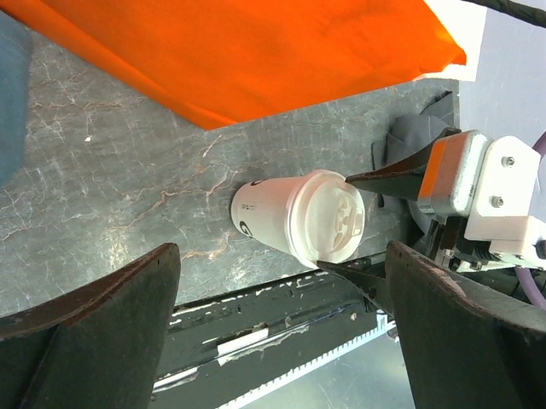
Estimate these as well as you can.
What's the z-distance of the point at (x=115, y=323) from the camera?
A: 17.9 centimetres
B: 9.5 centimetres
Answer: B
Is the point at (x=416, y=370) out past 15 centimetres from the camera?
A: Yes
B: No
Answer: B
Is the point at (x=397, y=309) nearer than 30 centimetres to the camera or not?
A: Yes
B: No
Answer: A
